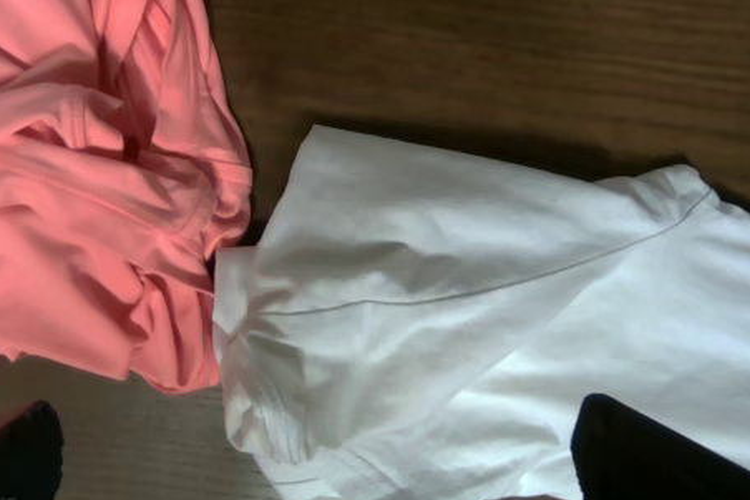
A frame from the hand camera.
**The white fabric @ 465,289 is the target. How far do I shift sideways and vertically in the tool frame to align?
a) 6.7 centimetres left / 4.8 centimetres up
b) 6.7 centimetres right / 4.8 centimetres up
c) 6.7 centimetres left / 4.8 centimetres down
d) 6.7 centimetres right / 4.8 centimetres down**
d)

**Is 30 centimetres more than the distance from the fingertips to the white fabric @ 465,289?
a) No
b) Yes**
b)

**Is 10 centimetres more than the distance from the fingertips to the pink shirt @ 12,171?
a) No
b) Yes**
a)

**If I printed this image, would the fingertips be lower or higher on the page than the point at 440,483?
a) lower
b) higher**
b)

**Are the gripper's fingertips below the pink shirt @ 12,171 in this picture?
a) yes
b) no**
a)

